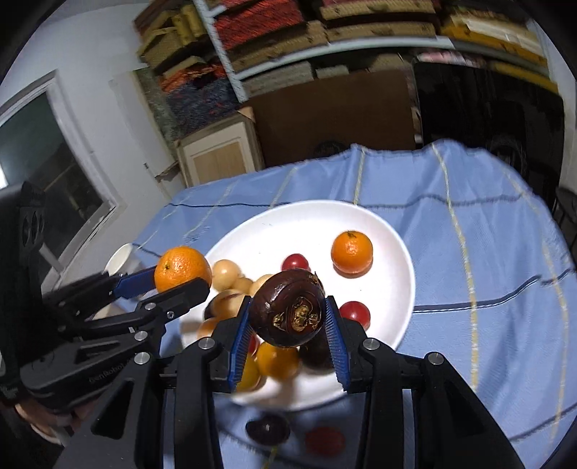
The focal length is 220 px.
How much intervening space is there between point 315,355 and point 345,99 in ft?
3.61

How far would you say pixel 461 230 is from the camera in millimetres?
224

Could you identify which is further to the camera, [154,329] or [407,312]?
[407,312]

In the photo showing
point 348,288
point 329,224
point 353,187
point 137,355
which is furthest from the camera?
point 353,187

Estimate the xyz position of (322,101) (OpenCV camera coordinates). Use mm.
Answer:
(162, -714, 924)

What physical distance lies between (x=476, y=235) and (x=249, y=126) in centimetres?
117.4

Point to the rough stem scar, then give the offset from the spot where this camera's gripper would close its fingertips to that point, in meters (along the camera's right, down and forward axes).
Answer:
[302,317], offset (0.005, -0.002, -0.027)

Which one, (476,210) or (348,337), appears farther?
(476,210)

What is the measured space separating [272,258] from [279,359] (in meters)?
0.15

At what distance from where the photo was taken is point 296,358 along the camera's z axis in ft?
0.53

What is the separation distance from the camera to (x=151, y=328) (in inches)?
3.61

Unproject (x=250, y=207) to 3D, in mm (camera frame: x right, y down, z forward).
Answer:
(-75, -72, 413)

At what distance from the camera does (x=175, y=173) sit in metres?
1.40

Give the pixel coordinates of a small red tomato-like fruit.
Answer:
[324,441]

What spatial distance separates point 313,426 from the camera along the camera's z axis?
0.462ft

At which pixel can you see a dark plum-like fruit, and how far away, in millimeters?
[268,429], 128 millimeters

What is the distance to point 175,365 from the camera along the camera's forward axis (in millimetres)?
65

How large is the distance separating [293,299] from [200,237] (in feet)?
1.13

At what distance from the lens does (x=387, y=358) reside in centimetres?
6.4

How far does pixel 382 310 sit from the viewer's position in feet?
0.62
